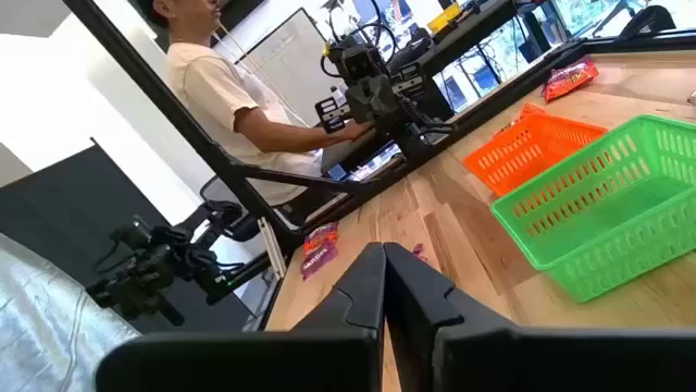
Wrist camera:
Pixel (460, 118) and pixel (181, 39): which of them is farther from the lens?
pixel (181, 39)
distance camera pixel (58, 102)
approximately 1961mm
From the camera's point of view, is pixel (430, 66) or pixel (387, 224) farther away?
pixel (430, 66)
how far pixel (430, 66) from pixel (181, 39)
approximately 695mm
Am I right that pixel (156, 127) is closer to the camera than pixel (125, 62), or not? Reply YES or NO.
NO
